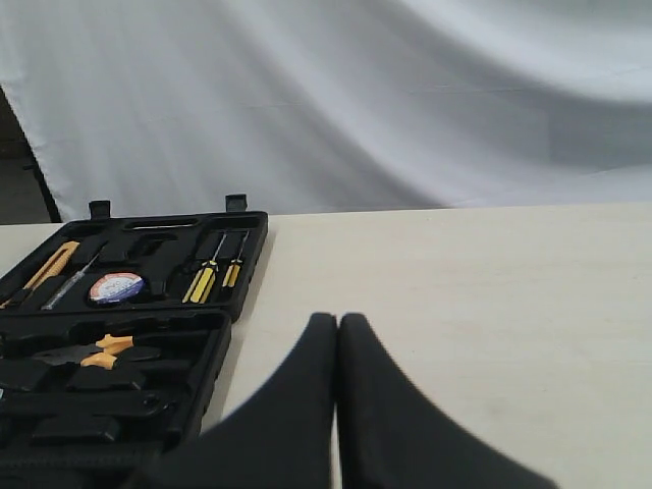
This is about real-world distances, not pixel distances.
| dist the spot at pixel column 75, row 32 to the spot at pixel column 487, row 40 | 87.3cm |
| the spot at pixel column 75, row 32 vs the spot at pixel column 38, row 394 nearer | The spot at pixel column 38, row 394 |
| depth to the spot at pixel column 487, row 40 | 90.2cm |
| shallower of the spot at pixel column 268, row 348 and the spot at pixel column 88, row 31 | The spot at pixel column 268, row 348 |
